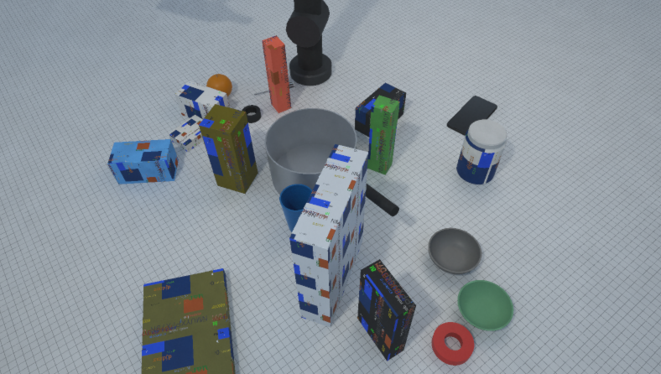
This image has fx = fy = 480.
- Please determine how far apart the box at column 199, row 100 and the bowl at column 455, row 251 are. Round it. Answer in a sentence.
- My estimate is 28 inches.
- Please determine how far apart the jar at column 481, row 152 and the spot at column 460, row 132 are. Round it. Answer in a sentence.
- My estimate is 8 inches.
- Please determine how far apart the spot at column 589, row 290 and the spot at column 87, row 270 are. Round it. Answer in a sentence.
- My estimate is 39 inches.
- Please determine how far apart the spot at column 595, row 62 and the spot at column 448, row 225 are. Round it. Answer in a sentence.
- My estimate is 29 inches.
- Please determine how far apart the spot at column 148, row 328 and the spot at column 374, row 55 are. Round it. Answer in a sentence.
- My estimate is 38 inches.
